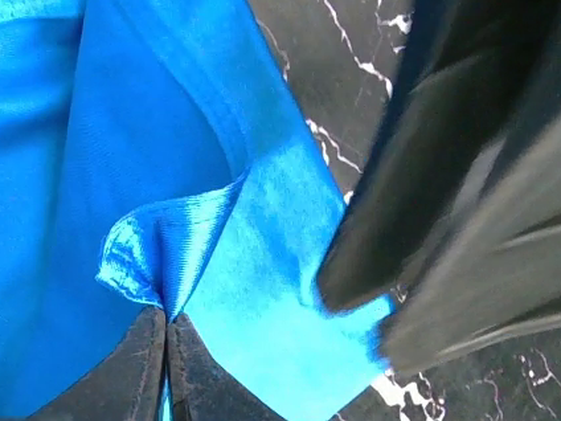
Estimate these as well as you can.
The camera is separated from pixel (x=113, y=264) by 14 cm.
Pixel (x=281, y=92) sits 26 cm from the camera.
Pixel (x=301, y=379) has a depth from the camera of 28 cm.
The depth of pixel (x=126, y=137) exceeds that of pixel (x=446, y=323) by 10 cm.
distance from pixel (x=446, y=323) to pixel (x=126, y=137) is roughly 15 cm
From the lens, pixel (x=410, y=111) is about 16 cm away.
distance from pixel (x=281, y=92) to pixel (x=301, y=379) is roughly 14 cm
